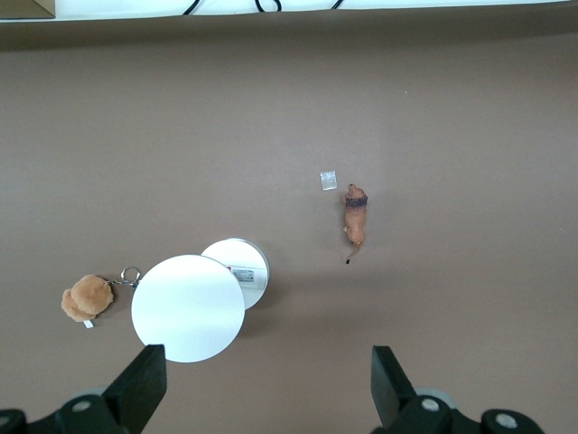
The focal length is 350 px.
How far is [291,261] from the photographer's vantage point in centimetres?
58.9

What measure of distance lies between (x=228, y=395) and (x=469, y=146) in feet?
1.927

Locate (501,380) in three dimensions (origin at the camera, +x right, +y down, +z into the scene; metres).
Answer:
(0.359, 0.272, 0.594)

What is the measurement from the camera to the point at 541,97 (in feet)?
1.898

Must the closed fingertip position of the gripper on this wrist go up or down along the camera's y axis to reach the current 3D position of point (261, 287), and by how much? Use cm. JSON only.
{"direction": "down", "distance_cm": 4.5}

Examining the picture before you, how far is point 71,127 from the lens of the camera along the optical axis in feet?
1.910

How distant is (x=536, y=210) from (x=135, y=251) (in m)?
0.680

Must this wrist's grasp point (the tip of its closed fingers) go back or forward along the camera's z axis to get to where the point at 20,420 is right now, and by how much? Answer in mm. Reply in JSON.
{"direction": "back", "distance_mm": 67}

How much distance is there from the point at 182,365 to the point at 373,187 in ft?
1.451

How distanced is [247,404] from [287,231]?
1.003ft

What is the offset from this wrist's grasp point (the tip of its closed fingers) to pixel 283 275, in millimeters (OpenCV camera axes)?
(-4, 29, 426)

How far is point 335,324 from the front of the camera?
592 mm

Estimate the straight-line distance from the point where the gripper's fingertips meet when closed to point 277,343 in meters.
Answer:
0.453

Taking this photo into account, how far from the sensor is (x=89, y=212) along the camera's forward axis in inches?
23.09

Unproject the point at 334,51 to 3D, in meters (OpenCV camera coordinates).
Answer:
(0.071, -0.280, 0.578)

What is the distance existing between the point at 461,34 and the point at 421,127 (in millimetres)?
168

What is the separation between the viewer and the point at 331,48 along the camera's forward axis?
0.577 m

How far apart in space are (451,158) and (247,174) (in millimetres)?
341

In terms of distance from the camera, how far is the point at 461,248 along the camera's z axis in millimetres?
588

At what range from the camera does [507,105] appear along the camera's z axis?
57.9cm

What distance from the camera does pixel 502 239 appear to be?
23.10 inches

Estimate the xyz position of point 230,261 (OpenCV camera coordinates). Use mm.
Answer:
(-97, 65, 555)
